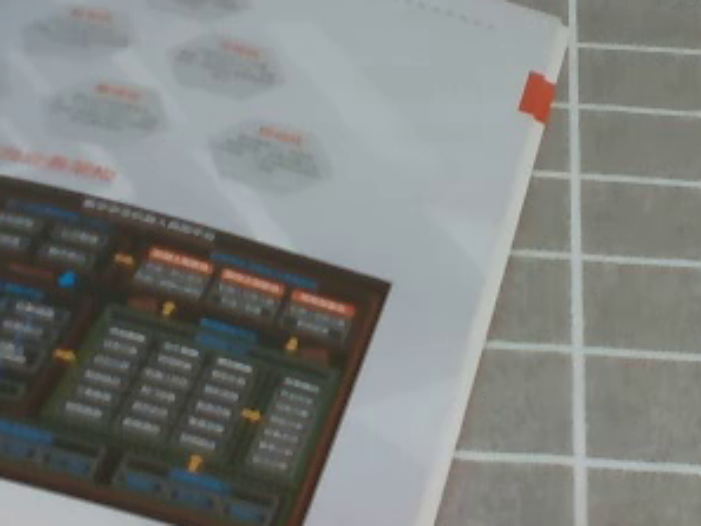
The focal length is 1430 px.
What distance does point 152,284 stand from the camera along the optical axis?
1.175 feet

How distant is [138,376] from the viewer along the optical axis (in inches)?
13.21

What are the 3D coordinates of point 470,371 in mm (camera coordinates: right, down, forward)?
(30, 27, 358)

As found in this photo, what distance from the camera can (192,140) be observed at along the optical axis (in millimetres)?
417

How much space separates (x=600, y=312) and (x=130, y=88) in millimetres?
156

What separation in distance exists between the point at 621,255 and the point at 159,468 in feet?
0.49

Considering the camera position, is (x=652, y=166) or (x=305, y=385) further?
(x=652, y=166)

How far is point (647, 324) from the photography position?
14.84 inches

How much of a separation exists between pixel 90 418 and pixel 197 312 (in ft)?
0.14

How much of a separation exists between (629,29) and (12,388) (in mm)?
262

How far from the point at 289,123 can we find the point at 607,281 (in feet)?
0.36

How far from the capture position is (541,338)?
372 mm

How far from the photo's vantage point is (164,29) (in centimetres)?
46.6

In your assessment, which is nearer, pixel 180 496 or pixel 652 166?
pixel 180 496

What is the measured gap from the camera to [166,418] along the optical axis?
1.077 feet

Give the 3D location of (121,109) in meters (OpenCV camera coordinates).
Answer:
(-0.065, -0.044, 0.424)

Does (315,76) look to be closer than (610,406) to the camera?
No

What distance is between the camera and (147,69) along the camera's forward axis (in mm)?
446

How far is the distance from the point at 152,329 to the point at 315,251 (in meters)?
0.06

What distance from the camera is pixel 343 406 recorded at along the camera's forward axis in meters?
0.34

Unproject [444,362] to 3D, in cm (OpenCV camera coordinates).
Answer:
(2.3, 2.5, 35.7)
